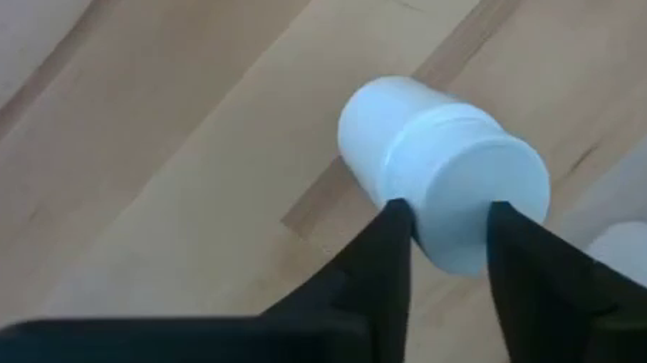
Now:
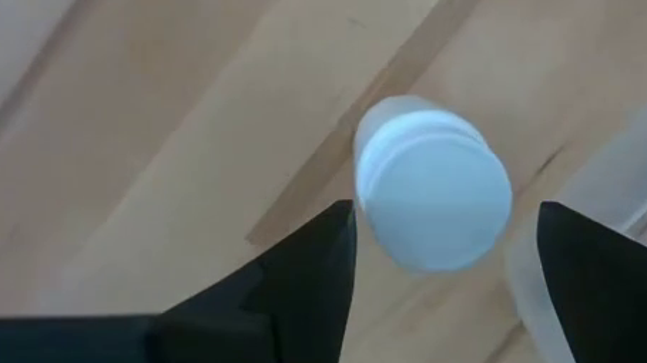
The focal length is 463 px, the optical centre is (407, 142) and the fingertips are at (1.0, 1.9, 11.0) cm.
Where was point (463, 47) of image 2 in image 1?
[508, 41]
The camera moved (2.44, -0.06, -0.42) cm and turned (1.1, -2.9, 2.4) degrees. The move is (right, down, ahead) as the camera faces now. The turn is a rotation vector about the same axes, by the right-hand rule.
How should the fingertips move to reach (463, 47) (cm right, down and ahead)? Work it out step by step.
Same point in image 1: (508, 41)
Lens distortion: small
Corrected for the turn = (508, 41) rotated by (-1.1, 2.9, -2.4) degrees = (528, 44)
Disparity in x = 528 - 463 = 65 px
Pixels from centre = 528 - 407 = 121 px
Depth = (focal length * move right - pixels from centre * move ahead) / disparity = (463 * 2.44 - 121 * (-0.42)) / 65 = (1129.72 - (-50.82)) / 65 = 1180.54 / 65 = 18.2 cm
Right of the camera = (x - centre x) * depth / focal length = (463 - 407) * 18.2 / 463 = 2.2 cm
Down from the camera = (y - centre y) * depth / focal length = (47 - 142) * 18.2 / 463 = -3.7 cm
From the fingertips = (right, down, depth) - fingertips = (2.2, -3.7, 18.2) - (1.0, 1.9, 11.0) = (1.2, -5.6, 7.2) cm
Would the fingertips close on that exact spot? no
